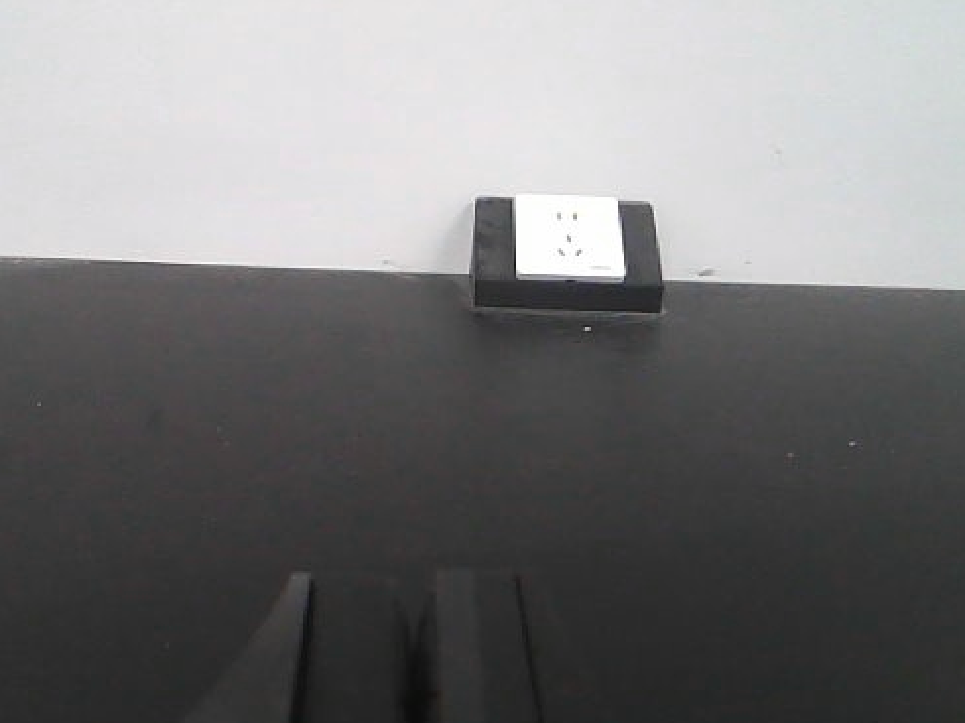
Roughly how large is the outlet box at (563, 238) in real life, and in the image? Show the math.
Actual size ≈ 8.6 cm
Edges: (514, 238), (623, 238)
Size in pixels = 623 - 514 = 109 px
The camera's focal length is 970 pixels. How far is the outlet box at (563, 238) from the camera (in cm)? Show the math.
Depth = focal length × actual size / size in pixels = 970 × 8.6 / 109 = 76.5 cm
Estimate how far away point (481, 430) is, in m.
0.565
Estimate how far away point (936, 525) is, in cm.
48.4
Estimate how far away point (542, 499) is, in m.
0.496
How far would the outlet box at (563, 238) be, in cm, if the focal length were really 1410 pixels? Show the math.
Depth = focal length × actual size / size in pixels = 1410 × 8.6 / 109 = 111.2 cm
